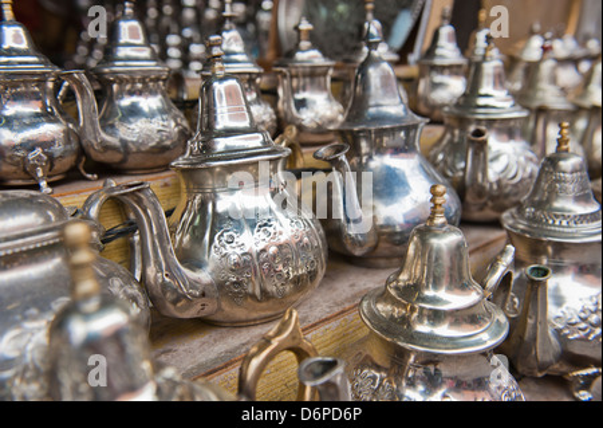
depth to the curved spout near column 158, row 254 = 40.9 cm.
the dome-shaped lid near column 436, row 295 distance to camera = 38.6 cm.
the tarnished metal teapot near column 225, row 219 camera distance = 44.0 cm.
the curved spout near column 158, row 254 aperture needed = 2.7 cm.
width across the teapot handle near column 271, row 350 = 5.1 cm.
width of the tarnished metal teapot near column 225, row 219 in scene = 20.4 cm.
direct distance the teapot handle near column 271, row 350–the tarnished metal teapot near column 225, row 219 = 12.8 cm.
